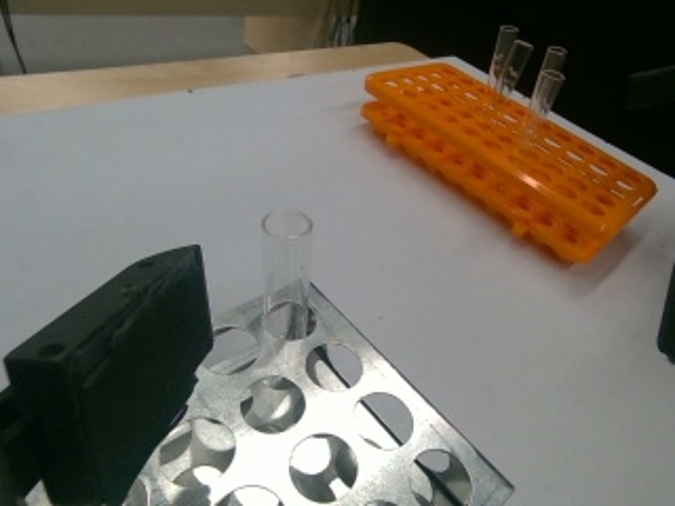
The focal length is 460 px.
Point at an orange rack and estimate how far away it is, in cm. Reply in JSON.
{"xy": [545, 182], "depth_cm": 33.5}
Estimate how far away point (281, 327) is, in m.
0.154
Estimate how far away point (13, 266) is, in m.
0.233
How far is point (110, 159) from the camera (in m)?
0.315
